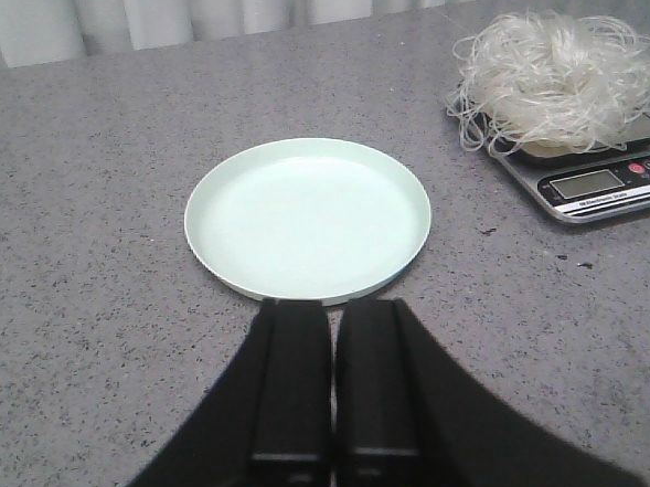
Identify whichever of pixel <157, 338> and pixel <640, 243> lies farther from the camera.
Pixel <640, 243>.
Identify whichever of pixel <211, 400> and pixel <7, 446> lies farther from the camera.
Pixel <7, 446>.
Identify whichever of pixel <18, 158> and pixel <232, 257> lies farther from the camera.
Pixel <18, 158>.
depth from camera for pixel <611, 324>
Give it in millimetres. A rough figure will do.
349 mm.
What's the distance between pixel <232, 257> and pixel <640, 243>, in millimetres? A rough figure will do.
300 mm.
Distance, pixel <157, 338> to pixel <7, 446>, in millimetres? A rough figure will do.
93 mm.
